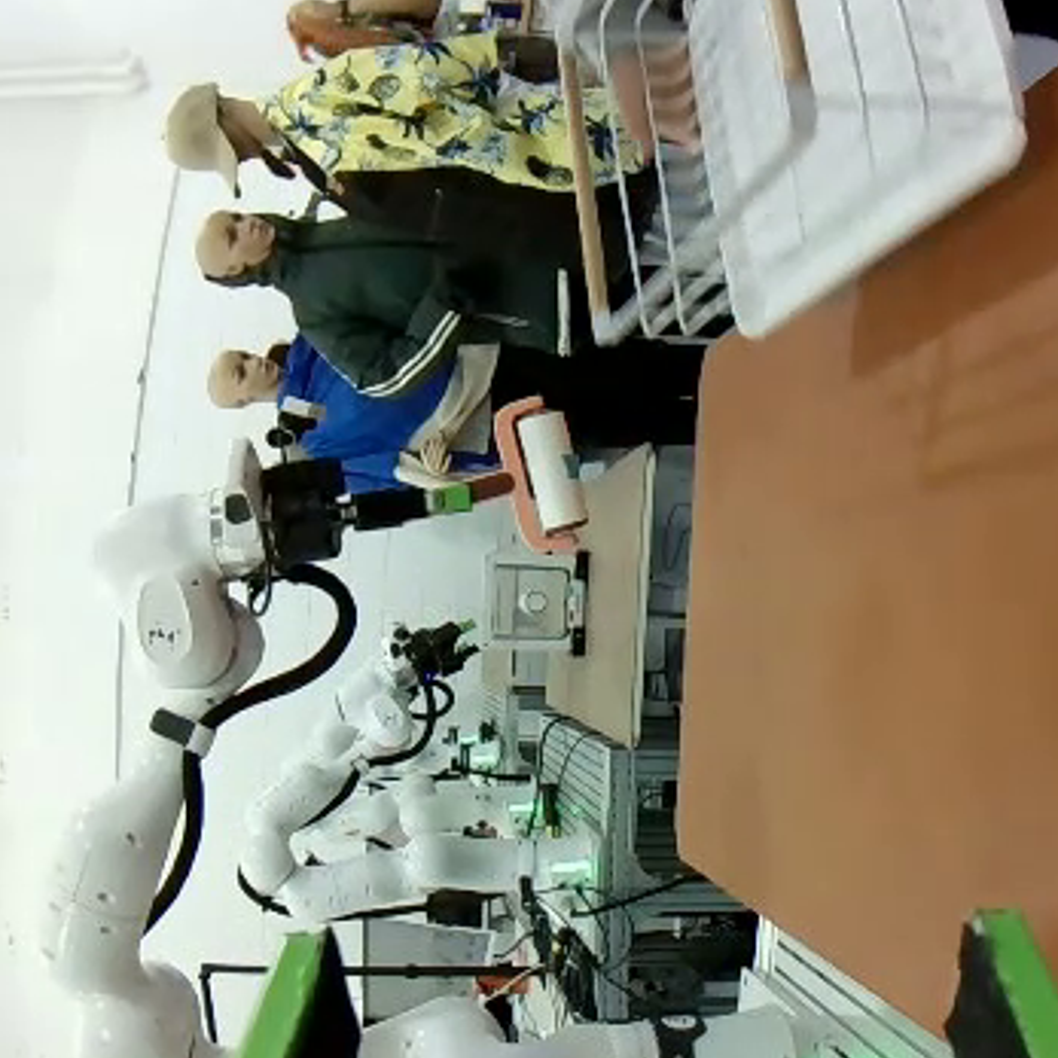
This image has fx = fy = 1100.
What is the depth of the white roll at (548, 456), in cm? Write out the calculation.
Actual size ≈ 10.7 cm
Edge pixels: (538, 416), (566, 529)
Apparent size = √((566 − 538)² + (529 − 416)²) = 116 px
Depth = focal length × actual size / apparent size = 1100 × 10.7 / 116 = 101.5 cm
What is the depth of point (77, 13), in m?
2.892
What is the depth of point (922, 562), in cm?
81.1
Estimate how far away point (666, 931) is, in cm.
201.7
